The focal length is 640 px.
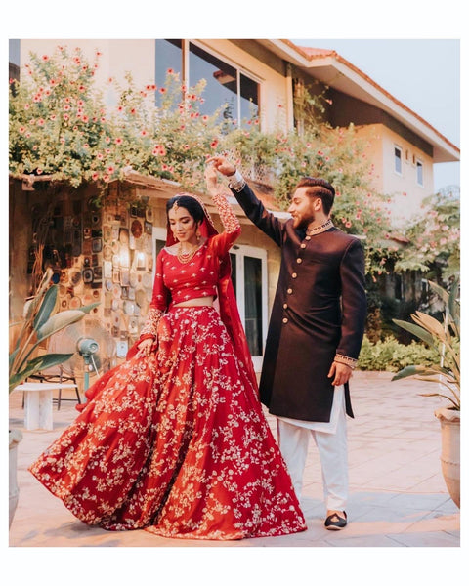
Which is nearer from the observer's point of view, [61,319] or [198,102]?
[61,319]

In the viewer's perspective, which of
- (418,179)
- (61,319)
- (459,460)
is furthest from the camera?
(418,179)

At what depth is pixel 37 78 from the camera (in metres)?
7.63

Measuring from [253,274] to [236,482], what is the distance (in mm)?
8377

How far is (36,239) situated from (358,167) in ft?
19.2

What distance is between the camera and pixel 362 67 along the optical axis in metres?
12.6

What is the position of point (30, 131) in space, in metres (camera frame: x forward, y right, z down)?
(7.35, -2.34, -1.85)

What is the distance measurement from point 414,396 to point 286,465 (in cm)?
625

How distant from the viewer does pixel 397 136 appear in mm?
14969

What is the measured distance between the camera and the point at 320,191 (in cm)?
329

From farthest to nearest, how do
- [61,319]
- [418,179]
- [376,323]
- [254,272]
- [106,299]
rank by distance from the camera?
[418,179] → [376,323] → [254,272] → [106,299] → [61,319]

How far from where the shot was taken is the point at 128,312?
830 centimetres

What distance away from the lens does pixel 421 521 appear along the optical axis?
3.18m

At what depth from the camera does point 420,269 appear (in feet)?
45.2

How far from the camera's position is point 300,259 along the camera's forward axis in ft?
10.7

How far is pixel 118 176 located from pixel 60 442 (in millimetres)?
4899

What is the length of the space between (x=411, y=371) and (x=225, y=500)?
1079mm

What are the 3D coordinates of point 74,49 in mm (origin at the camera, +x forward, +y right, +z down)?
(7816, -1947, -2971)

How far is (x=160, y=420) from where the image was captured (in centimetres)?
304

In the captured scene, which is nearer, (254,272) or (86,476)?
(86,476)

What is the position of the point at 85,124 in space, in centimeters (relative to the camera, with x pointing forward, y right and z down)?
(755, -176, -199)

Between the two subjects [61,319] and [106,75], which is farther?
[106,75]

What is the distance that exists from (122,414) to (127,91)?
19.3 feet
